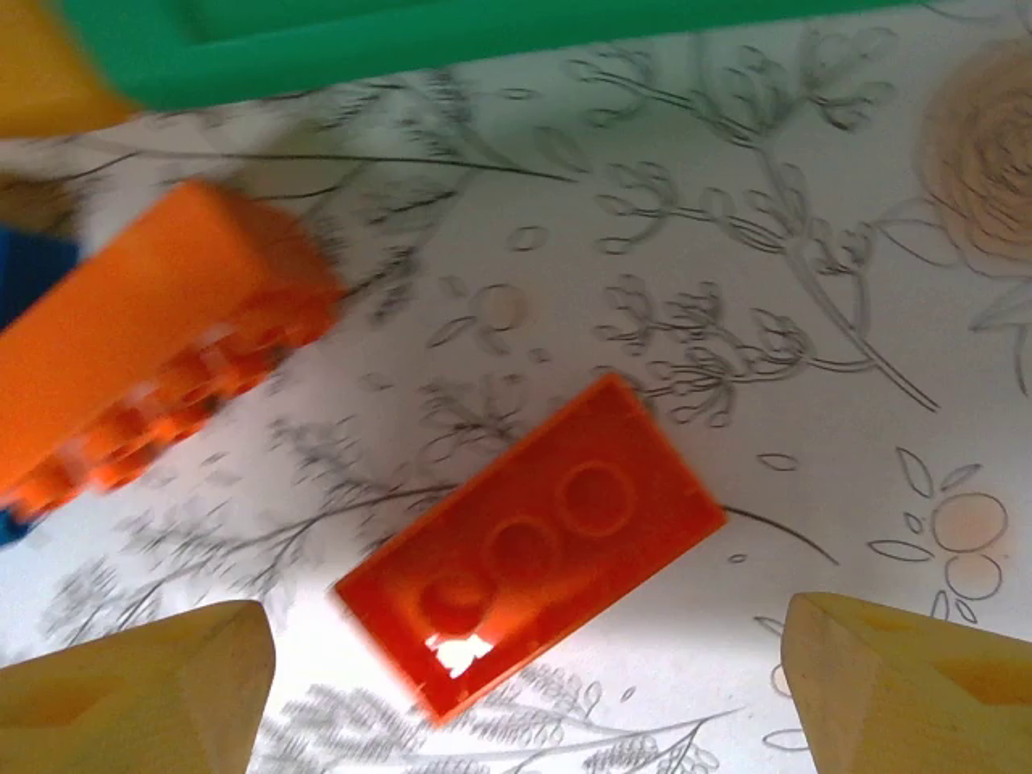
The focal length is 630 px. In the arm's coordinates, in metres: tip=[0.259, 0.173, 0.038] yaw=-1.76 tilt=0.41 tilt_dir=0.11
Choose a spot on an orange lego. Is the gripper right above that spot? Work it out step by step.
Orange lego: at (592, 503)
Where the gripper would land: (539, 586)
Offset right in the image ≈ 0.009 m
Offset up in the image ≈ 0.015 m
Image right, in the arm's axes = (cos(yaw), sin(yaw)) = (cos(-1.76), sin(-1.76)) = (-0.188, -0.982)
Image up, in the arm's axes = (-sin(yaw), cos(yaw)) = (0.982, -0.188)
Move = offset right · image right + offset up · image up = 0.009 · (-0.188, -0.982) + 0.015 · (0.982, -0.188) = (0.013, -0.012) m
Goal = tip + move = (0.259, 0.173) + (0.013, -0.012) = (0.272, 0.161) m
Distance to move = √(0.013² + (-0.012)²) = 0.018 m
Lined up (within 0.02 m)? 0.018 < 0.02, so yes
